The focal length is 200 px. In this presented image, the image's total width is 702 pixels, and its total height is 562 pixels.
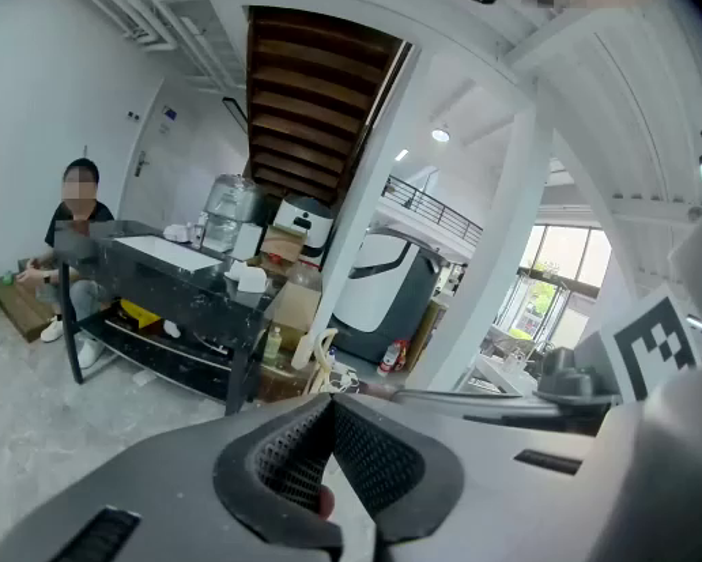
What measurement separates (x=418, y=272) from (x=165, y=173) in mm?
3658

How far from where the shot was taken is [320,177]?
2.632 meters

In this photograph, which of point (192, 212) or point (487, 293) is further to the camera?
point (192, 212)

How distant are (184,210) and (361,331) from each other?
12.306ft

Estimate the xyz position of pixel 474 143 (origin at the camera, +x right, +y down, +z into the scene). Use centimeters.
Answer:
(398.0, -438.0, 555.6)

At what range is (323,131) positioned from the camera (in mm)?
2081

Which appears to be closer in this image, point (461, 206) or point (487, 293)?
point (487, 293)

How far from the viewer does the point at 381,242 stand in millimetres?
1603

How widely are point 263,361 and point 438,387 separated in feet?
3.934

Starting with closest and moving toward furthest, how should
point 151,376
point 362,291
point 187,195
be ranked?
point 151,376
point 362,291
point 187,195

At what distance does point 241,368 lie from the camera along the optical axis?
57.6 centimetres

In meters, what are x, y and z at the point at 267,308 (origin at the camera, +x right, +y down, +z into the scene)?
(-0.243, 0.078, 0.564)

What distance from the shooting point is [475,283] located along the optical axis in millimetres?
1291

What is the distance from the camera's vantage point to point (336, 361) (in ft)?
4.934

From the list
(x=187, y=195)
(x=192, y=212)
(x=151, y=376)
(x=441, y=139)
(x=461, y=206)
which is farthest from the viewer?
(x=461, y=206)

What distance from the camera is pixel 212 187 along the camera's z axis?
170.8 centimetres

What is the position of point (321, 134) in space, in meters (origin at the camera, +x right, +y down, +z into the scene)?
(-0.297, -1.688, 2.089)

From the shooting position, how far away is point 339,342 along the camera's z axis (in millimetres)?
1612

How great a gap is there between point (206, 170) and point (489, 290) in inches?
181.56

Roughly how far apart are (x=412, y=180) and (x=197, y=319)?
272.74 inches

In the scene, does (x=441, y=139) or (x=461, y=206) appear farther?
(x=461, y=206)

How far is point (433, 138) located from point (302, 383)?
7.561 metres

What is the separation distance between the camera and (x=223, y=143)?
10.659ft
